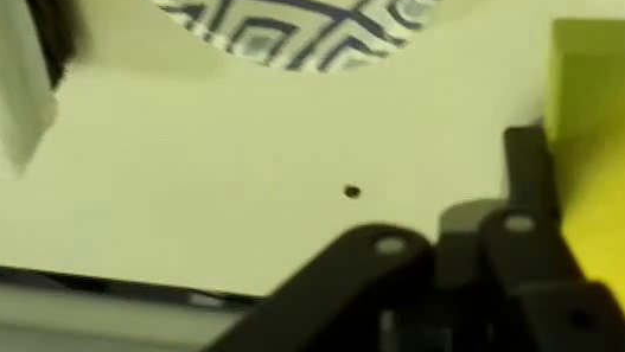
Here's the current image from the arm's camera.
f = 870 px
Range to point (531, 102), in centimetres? Depth: 45.6 cm.
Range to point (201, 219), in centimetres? Depth: 62.7 cm.
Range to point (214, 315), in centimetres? Depth: 74.3 cm.
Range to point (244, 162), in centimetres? Depth: 56.3 cm.
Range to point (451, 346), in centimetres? Depth: 12.1 cm.
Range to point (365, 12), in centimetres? Depth: 41.0 cm.
